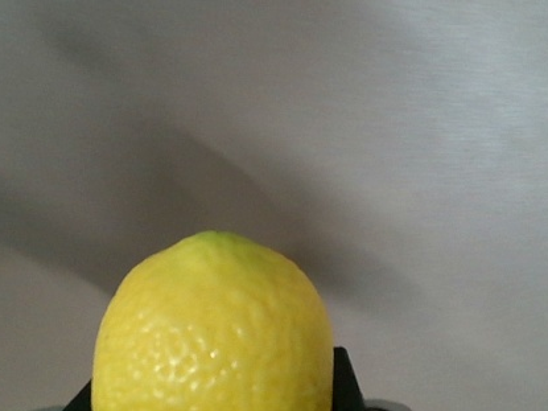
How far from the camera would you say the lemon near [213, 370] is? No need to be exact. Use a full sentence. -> Relative to the camera, the lemon near [213, 370] sits at a depth of 4 in.
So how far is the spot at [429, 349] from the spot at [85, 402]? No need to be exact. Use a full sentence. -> Going straight from the spot at [429, 349] to the spot at [85, 402] covers 5 in.
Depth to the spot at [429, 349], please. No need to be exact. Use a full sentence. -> The camera sees the spot at [429, 349] at a depth of 8 in.
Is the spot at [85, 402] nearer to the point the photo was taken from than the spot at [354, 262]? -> yes
